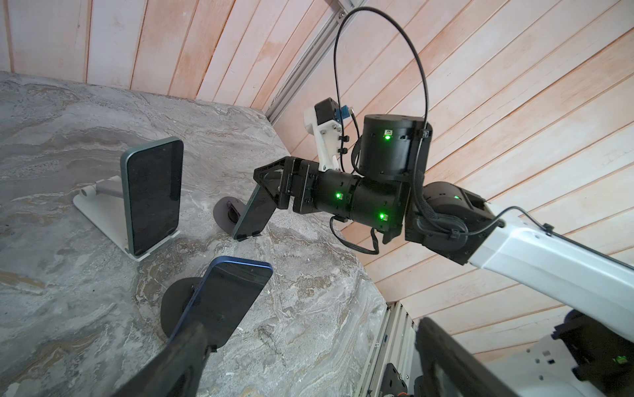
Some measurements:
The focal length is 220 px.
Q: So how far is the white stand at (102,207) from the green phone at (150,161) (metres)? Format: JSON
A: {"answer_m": 0.135}
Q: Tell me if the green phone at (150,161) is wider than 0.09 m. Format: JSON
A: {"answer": false}
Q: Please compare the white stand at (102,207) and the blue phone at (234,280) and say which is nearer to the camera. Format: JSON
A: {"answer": "blue phone"}
